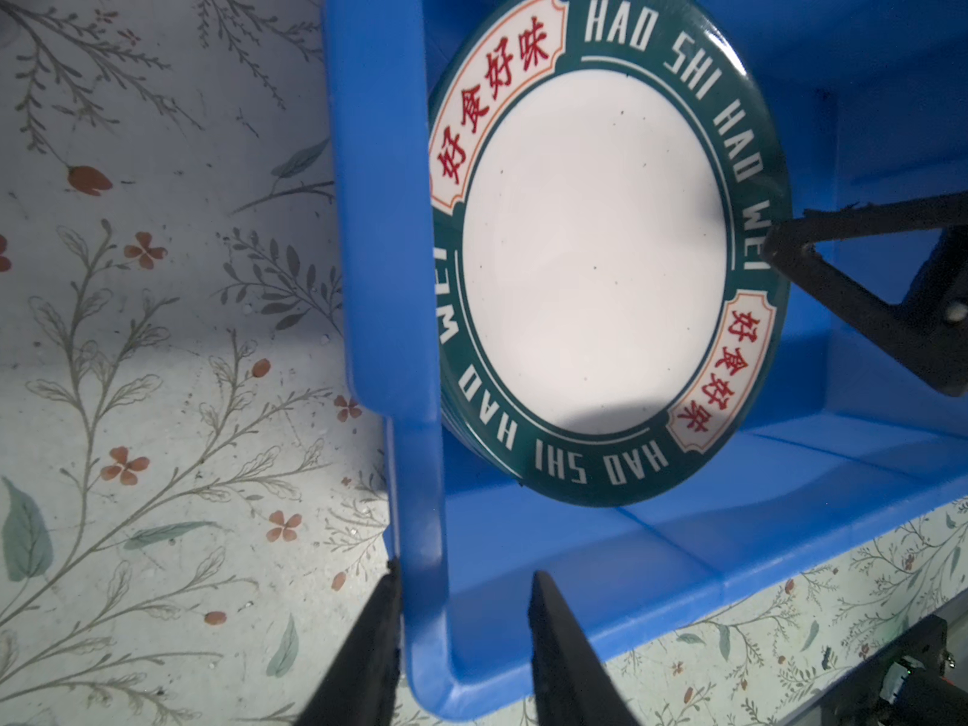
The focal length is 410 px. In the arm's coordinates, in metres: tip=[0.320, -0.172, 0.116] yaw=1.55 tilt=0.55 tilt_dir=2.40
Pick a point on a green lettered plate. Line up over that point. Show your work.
Green lettered plate: at (610, 183)
Spot straight below the gripper: (450, 583)
Gap right in the picture ≈ 0.098 m
Gap up in the picture ≈ 0.120 m
Picture right, in the arm's axes = (cos(yaw), sin(yaw)) = (cos(1.55), sin(1.55)) = (0.021, 1.000)
Picture up, in the arm's axes = (-sin(yaw), cos(yaw)) = (-1.000, 0.021)
Move = gap right · picture right + gap up · picture up = 0.098 · (0.021, 1.000) + 0.120 · (-1.000, 0.021) = (-0.118, 0.101) m
New position = tip + move = (0.320, -0.172) + (-0.118, 0.101) = (0.202, -0.071) m
Length of the move = √((-0.118)² + 0.101²) = 0.155 m
Lined up before the move (within 0.02 m)? 0.155 ≥ 0.02, so no
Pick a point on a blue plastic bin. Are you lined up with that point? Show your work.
Blue plastic bin: at (904, 89)
Spot straight below the gripper: (450, 583)
Gap right in the picture ≈ 0.324 m
Gap up in the picture ≈ 0.201 m
Picture right, in the arm's axes = (cos(yaw), sin(yaw)) = (cos(1.55), sin(1.55)) = (0.021, 1.000)
Picture up, in the arm's axes = (-sin(yaw), cos(yaw)) = (-1.000, 0.021)
Move = gap right · picture right + gap up · picture up = 0.324 · (0.021, 1.000) + 0.201 · (-1.000, 0.021) = (-0.194, 0.328) m
New position = tip + move = (0.320, -0.172) + (-0.194, 0.328) = (0.126, 0.156) m
Length of the move = √((-0.194)² + 0.328²) = 0.381 m
Lined up (within 0.02 m)? 0.381 ≥ 0.02, so no
